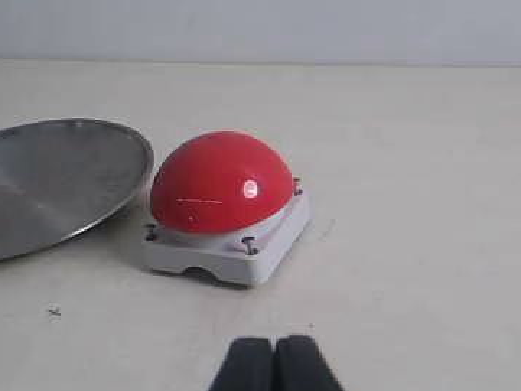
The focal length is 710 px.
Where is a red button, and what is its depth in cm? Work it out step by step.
Location: (225, 182)
Endpoints: (151, 205), (283, 161)
Span in pixels = sqrt((283 - 151)^2 + (205 - 161)^2) = 139 px
Real span: about 8.7 cm
Depth = focal length * real span / span in pixels = 710 * 8.7 / 139 = 44.4 cm
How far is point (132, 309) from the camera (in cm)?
43.2
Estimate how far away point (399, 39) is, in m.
0.694
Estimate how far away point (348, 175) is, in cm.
54.0
